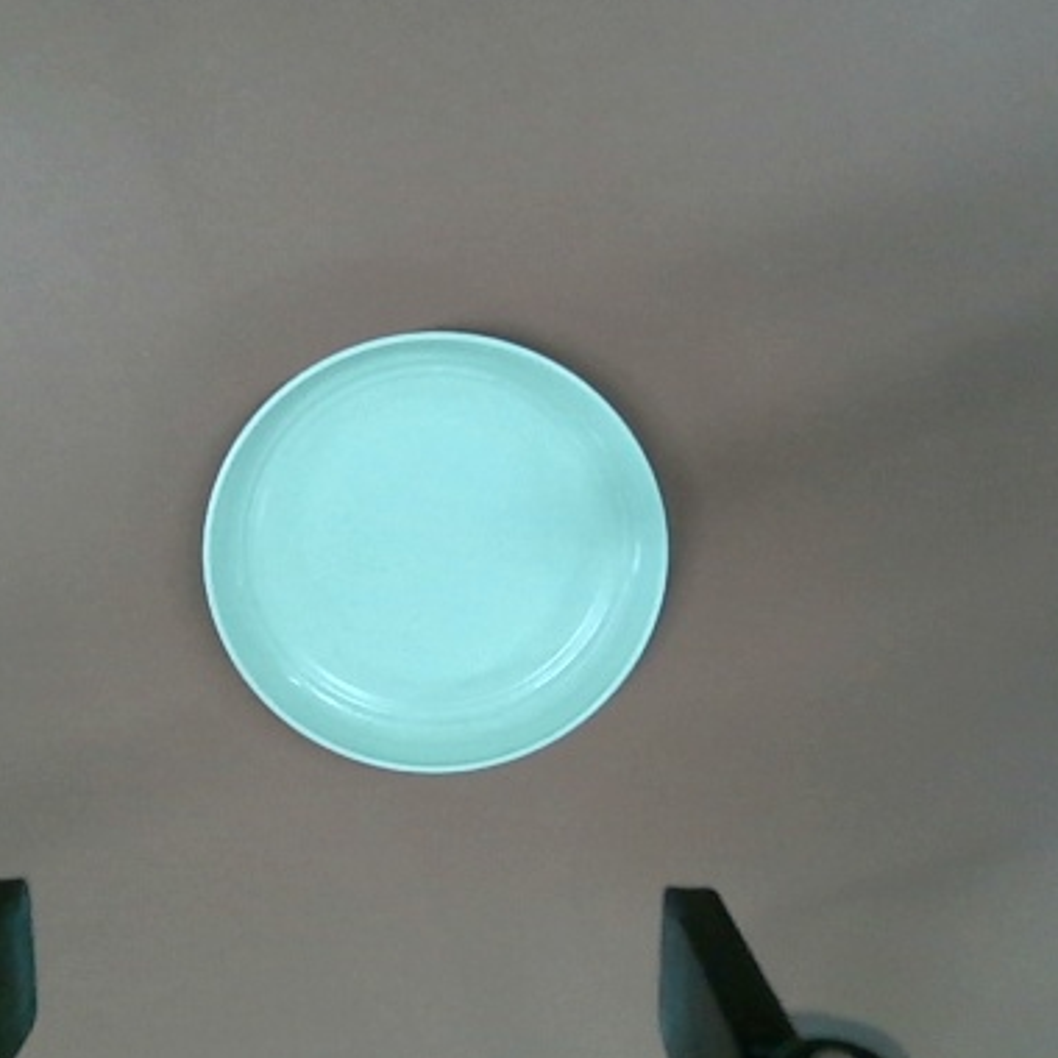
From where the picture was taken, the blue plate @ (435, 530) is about 47.8 cm away.
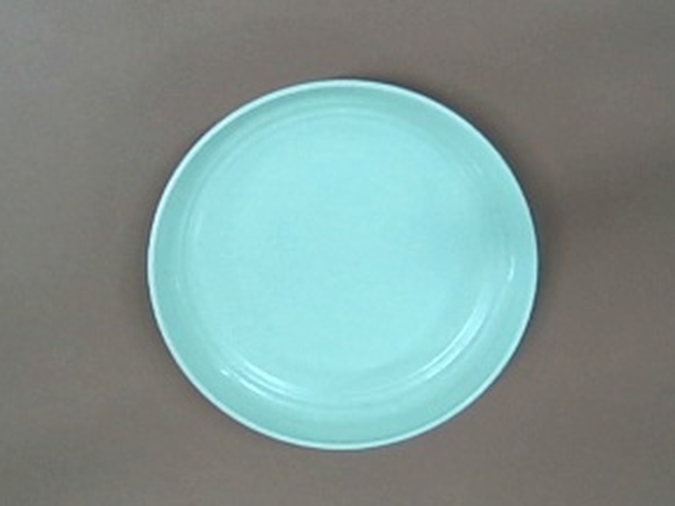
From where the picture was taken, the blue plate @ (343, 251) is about 48.1 cm away.
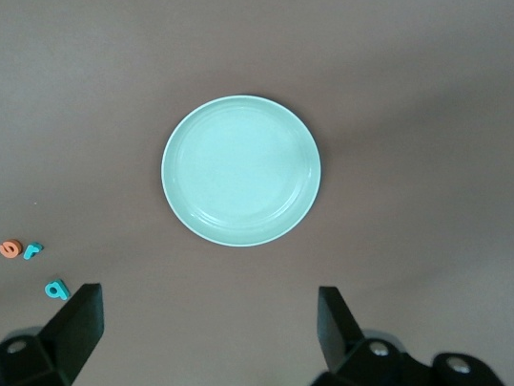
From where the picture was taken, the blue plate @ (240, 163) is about 47.8 cm away.
